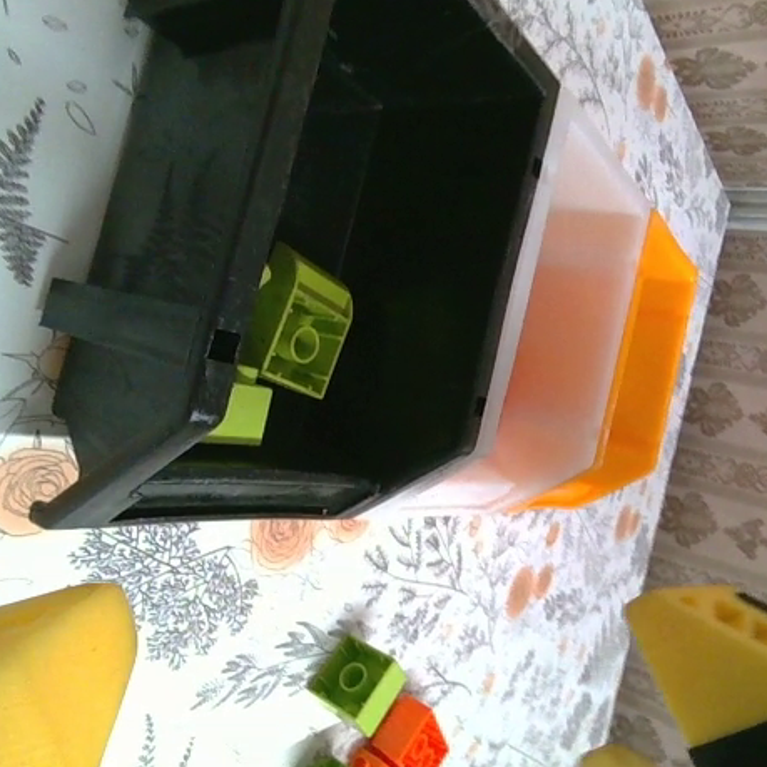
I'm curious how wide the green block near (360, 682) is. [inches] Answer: 1.4
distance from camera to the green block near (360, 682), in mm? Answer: 310
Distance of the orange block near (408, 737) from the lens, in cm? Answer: 34.8
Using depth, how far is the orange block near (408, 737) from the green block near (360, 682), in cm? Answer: 6.5
